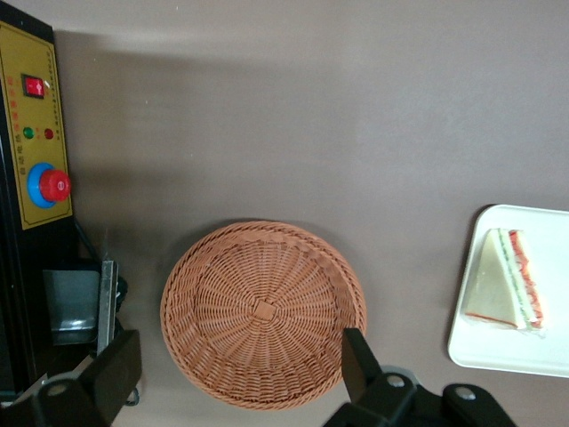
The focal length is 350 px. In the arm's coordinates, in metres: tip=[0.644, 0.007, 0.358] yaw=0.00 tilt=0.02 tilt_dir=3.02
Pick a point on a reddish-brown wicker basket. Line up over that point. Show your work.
Reddish-brown wicker basket: pixel (262, 311)
Going straight down, the gripper lands at: (283, 214)
Error right in the picture ≈ -0.032 m
Error up in the picture ≈ -0.147 m
Picture right, in the arm's axes = (cos(yaw), sin(yaw)) = (cos(0.00), sin(0.00)) = (1.000, 0.000)
Picture up, in the arm's axes = (-sin(yaw), cos(yaw)) = (0.000, 1.000)
Move = error right × picture right + error up × picture up = -0.032 × (1.000, 0.000) + (-0.147) × (0.000, 1.000) = (-0.032, -0.147) m
New position = tip + move = (0.644, 0.007) + (-0.032, -0.147) = (0.612, -0.140) m
Length of the move = √((-0.032)² + (-0.147)²) = 0.150 m
Lined up before moving (within 0.02 m)? 0.150 ≥ 0.02, so no
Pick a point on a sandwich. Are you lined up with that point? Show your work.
Sandwich: pixel (507, 281)
Going straight down, the gripper lands at: (283, 214)
Error right in the picture ≈ 0.301 m
Error up in the picture ≈ -0.082 m
Picture right, in the arm's axes = (cos(yaw), sin(yaw)) = (cos(0.00), sin(0.00)) = (1.000, 0.000)
Picture up, in the arm's axes = (-sin(yaw), cos(yaw)) = (0.000, 1.000)
Move = error right × picture right + error up × picture up = 0.301 × (1.000, 0.000) + (-0.082) × (0.000, 1.000) = (0.301, -0.082) m
New position = tip + move = (0.644, 0.007) + (0.301, -0.082) = (0.945, -0.075) m
Length of the move = √(0.301² + (-0.082)²) = 0.312 m
Lined up (within 0.02 m)? 0.312 ≥ 0.02, so no
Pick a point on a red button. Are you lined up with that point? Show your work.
Red button: pixel (49, 134)
Going straight down, the gripper lands at: (283, 214)
Error right in the picture ≈ -0.300 m
Error up in the picture ≈ 0.116 m
Picture right, in the arm's axes = (cos(yaw), sin(yaw)) = (cos(0.00), sin(0.00)) = (1.000, 0.000)
Picture up, in the arm's axes = (-sin(yaw), cos(yaw)) = (0.000, 1.000)
Move = error right × picture right + error up × picture up = -0.300 × (1.000, 0.000) + 0.116 × (0.000, 1.000) = (-0.300, 0.116) m
New position = tip + move = (0.644, 0.007) + (-0.300, 0.116) = (0.344, 0.123) m
Length of the move = √((-0.300)² + 0.116²) = 0.322 m
Lined up (within 0.02 m)? 0.322 ≥ 0.02, so no
